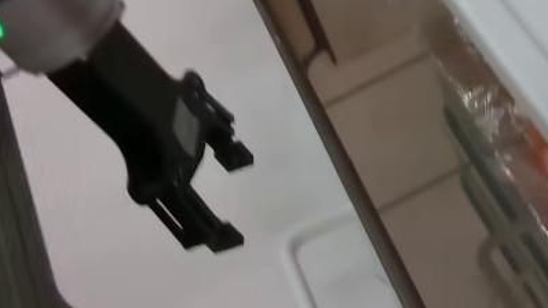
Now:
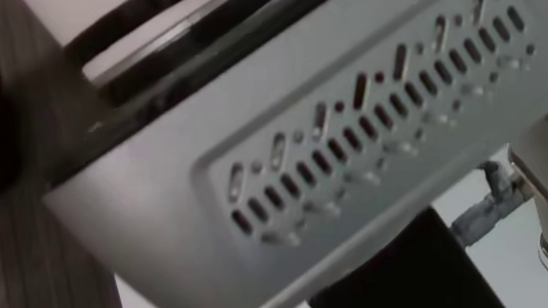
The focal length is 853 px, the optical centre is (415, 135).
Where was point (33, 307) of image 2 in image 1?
out of view
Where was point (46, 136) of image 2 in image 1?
out of view
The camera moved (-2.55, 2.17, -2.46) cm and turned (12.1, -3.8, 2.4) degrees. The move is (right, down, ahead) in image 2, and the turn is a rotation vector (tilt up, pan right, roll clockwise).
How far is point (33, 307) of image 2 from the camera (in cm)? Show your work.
Same point in image 1: out of view, so can't triangulate
Estimated depth ≈ 174.3 cm
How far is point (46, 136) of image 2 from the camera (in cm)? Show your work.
Same point in image 1: out of view, so can't triangulate
Estimated depth ≈ 209.9 cm
